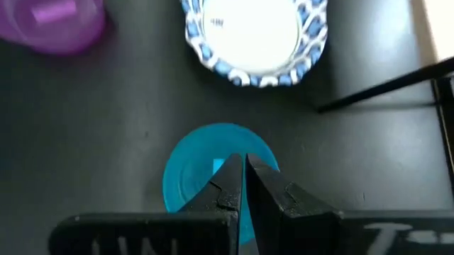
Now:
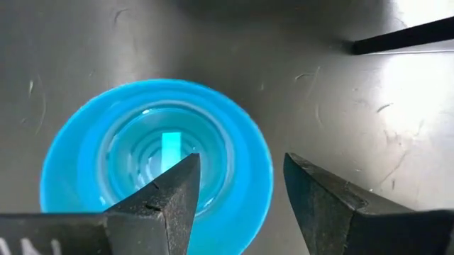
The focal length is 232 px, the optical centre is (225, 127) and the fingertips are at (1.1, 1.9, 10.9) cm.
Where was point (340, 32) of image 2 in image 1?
[312, 101]
